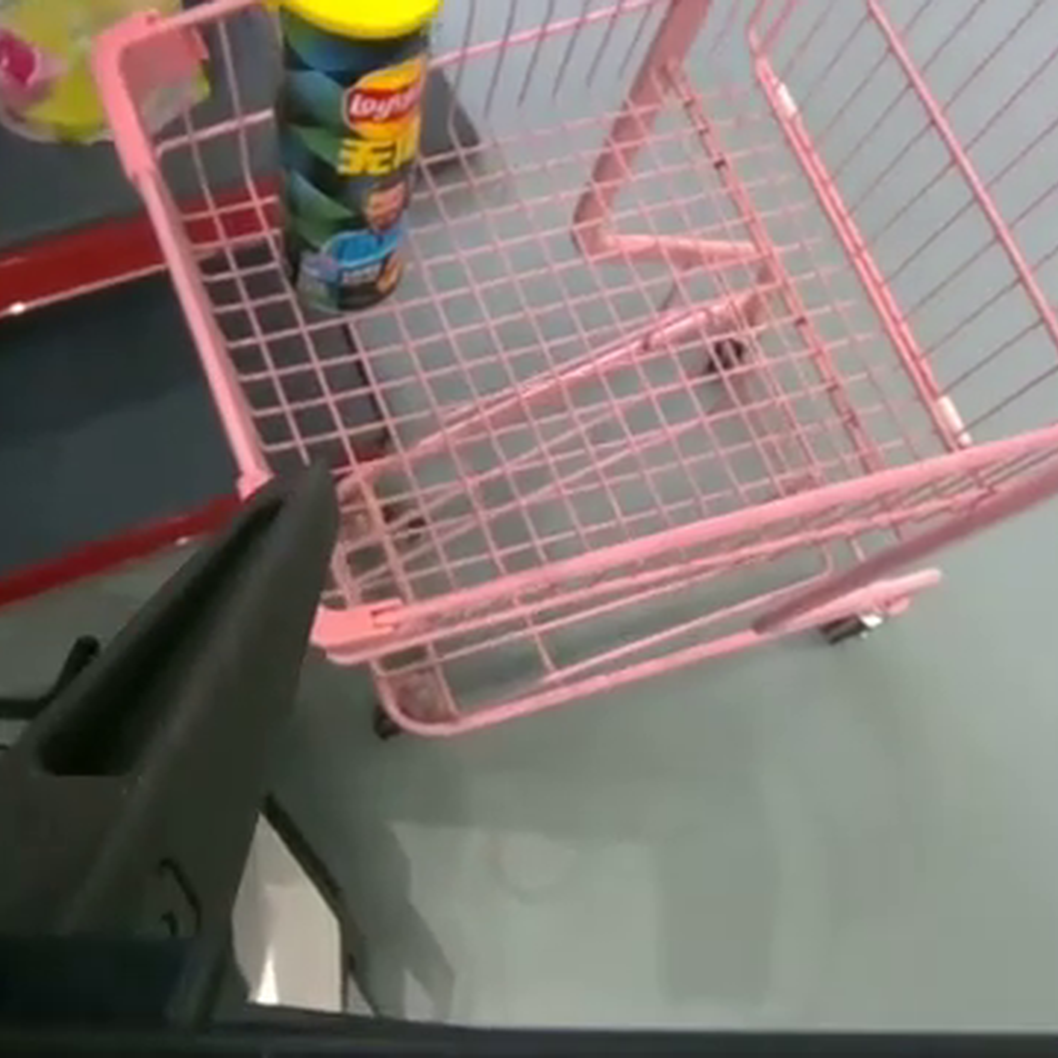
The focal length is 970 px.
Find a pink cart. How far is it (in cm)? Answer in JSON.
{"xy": [745, 351], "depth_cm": 118.8}
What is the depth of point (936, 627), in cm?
118.7
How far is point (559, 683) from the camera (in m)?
1.067
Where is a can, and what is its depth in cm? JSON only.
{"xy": [354, 236], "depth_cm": 47.0}
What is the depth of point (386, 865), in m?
1.037
